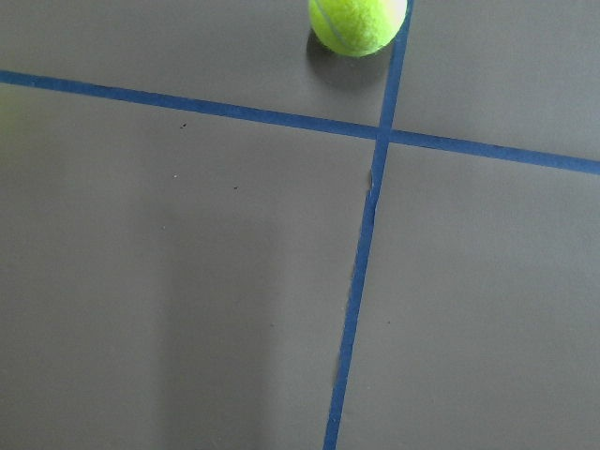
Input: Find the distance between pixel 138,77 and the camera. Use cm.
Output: 35.0 cm.
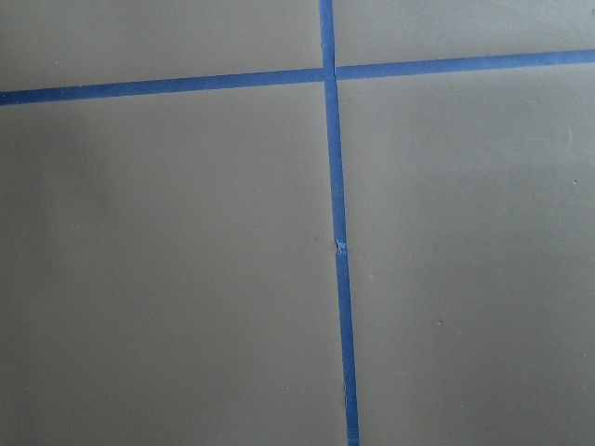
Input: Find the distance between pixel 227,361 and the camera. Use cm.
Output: 35.6 cm.
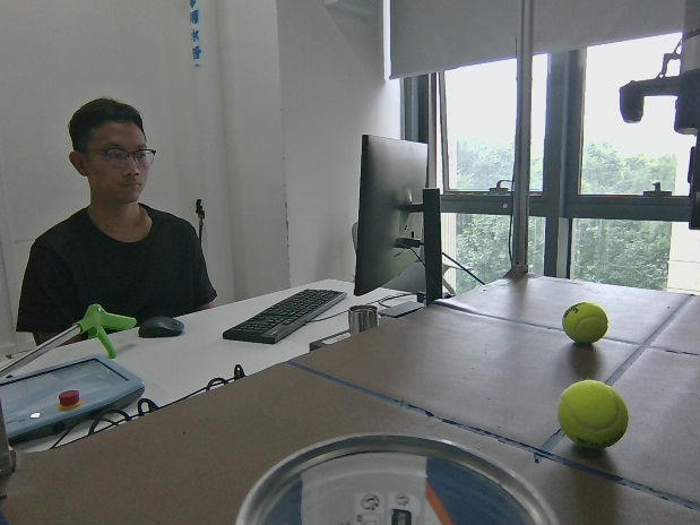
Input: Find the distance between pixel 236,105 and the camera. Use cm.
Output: 255.2 cm.
